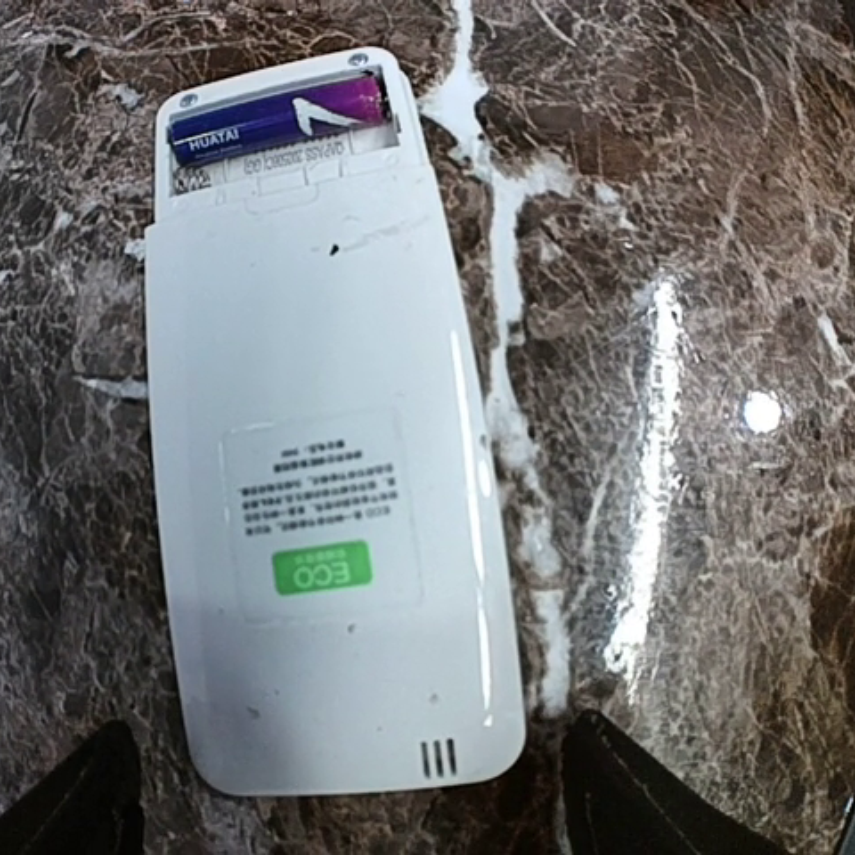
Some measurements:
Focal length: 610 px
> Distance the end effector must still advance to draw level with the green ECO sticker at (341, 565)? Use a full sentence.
The remaining forward travel before the fingers are even with the green ECO sticker at (341, 565) is 0.011 metres.
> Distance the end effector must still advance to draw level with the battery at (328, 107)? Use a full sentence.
The remaining forward travel before the fingers are even with the battery at (328, 107) is 0.063 metres.
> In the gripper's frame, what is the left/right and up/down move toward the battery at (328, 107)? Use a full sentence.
Aligning the claw with the battery at (328, 107) in the gripper's own frame takes 0.005 metres left and 0.101 metres up.
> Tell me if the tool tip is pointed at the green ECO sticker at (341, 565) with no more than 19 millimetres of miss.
no
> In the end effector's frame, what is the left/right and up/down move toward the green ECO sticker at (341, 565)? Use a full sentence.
In the gripper frame, pointing the fingers straight at the green ECO sticker at (341, 565) calls for a shift of 0.002 metres left and 0.032 metres up.
